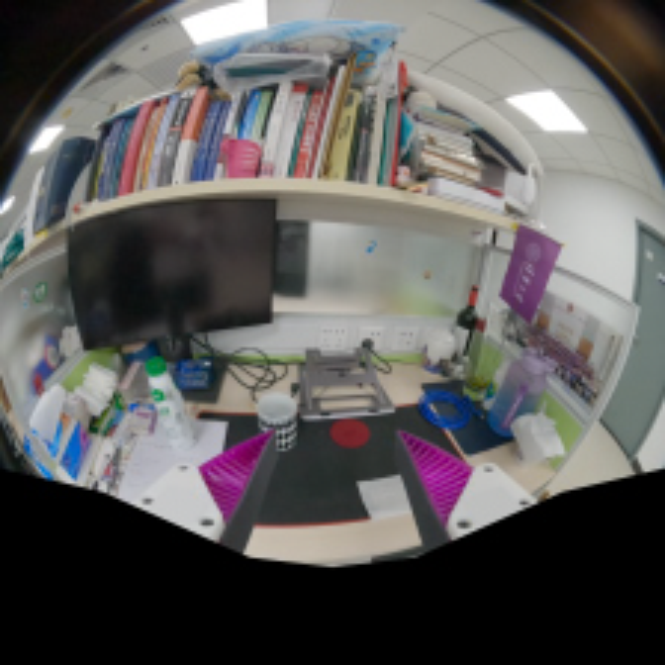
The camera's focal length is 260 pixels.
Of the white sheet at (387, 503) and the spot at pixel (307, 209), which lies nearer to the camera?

the white sheet at (387, 503)

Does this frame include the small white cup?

yes

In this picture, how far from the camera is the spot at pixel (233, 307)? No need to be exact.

about 62 cm

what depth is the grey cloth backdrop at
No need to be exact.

I'd need a view that shows the grey cloth backdrop, and this one doesn't.

